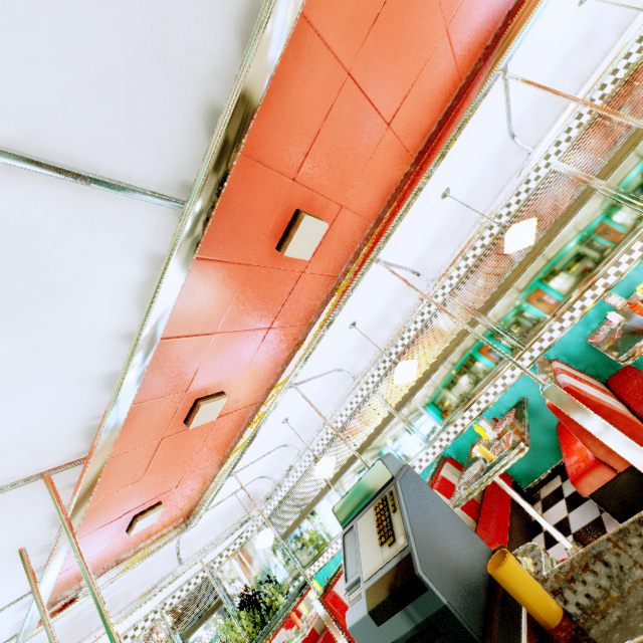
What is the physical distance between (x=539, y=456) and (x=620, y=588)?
4333 mm

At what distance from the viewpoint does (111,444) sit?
2256 millimetres

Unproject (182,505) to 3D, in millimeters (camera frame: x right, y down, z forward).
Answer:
(-2076, 2751, 4797)

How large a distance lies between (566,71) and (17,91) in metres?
5.14

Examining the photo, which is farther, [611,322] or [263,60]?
[611,322]

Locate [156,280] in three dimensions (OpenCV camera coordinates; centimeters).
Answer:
(-86, -21, 167)

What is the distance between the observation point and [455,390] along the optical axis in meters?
4.78

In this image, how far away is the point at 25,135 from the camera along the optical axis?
104 cm

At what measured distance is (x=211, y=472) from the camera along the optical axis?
4.73 m

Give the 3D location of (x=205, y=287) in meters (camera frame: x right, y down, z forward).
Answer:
(-0.80, -0.23, 2.21)

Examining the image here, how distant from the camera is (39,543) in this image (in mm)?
2604

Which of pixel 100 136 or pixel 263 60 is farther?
pixel 263 60

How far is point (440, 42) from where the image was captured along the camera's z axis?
7.39ft

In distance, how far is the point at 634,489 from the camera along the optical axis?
2.56m

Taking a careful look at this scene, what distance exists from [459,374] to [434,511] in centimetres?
401

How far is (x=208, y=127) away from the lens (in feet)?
4.66

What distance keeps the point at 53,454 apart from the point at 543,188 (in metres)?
5.53

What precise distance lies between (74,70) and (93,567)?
5244 mm

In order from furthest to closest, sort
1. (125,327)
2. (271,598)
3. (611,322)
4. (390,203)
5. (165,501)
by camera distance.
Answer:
(271,598) → (165,501) → (611,322) → (390,203) → (125,327)

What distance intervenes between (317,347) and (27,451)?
2824 millimetres

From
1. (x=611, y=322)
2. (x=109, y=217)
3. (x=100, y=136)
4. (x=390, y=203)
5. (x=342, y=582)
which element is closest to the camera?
(x=100, y=136)

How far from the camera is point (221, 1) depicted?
117 cm

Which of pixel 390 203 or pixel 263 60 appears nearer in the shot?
pixel 263 60
